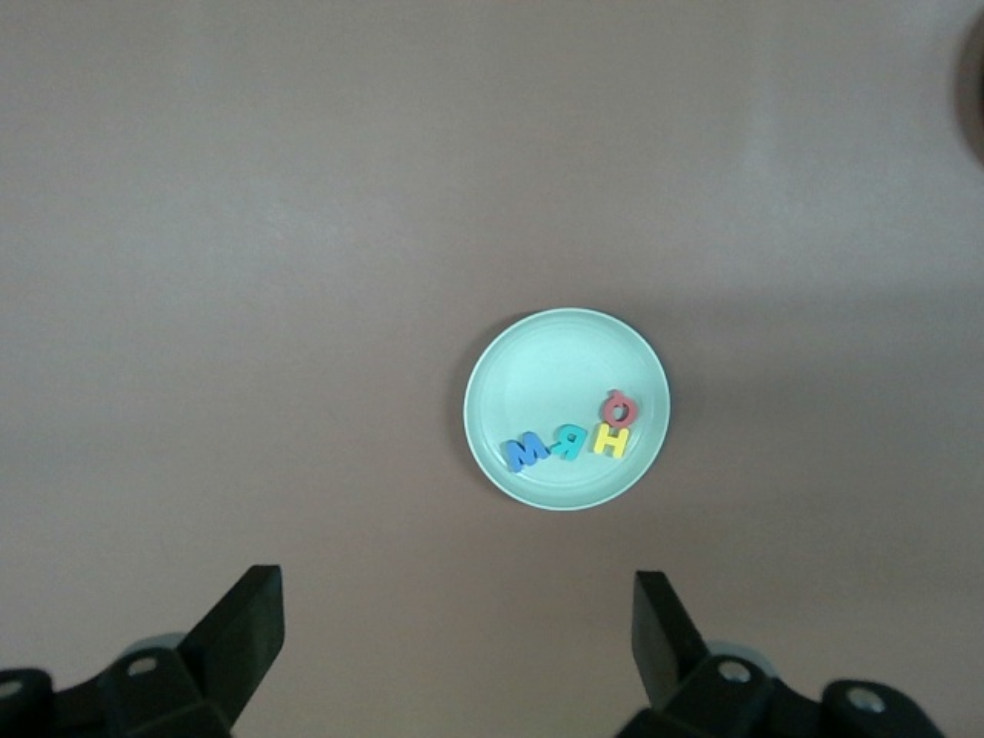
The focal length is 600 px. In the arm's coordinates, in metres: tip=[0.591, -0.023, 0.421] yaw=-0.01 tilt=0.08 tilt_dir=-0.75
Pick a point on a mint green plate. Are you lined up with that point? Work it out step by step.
Mint green plate: at (551, 368)
Going straight down, the gripper lands at: (461, 379)
Offset right in the picture ≈ 0.088 m
Offset up in the picture ≈ 0.009 m
Picture right, in the arm's axes = (cos(yaw), sin(yaw)) = (cos(-0.01), sin(-0.01)) = (1.000, -0.010)
Picture up, in the arm's axes = (-sin(yaw), cos(yaw)) = (0.010, 1.000)
Move = offset right · picture right + offset up · picture up = 0.088 · (1.000, -0.010) + 0.009 · (0.010, 1.000) = (0.088, 0.008) m
Goal = tip + move = (0.591, -0.023) + (0.088, 0.008) = (0.679, -0.015) m
Length of the move = √(0.088² + 0.008²) = 0.088 m
Lined up (within 0.02 m)? 0.088 ≥ 0.02, so no
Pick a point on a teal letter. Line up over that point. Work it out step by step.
Teal letter: at (572, 437)
Going straight down, the gripper lands at: (461, 379)
Offset right in the picture ≈ 0.108 m
Offset up in the picture ≈ -0.061 m
Picture right, in the arm's axes = (cos(yaw), sin(yaw)) = (cos(-0.01), sin(-0.01)) = (1.000, -0.010)
Picture up, in the arm's axes = (-sin(yaw), cos(yaw)) = (0.010, 1.000)
Move = offset right · picture right + offset up · picture up = 0.108 · (1.000, -0.010) + (-0.061) · (0.010, 1.000) = (0.107, -0.062) m
Goal = tip + move = (0.591, -0.023) + (0.107, -0.062) = (0.698, -0.085) m
Length of the move = √(0.107² + (-0.062)²) = 0.124 m
Lined up already (within 0.02 m)? 0.124 ≥ 0.02, so no
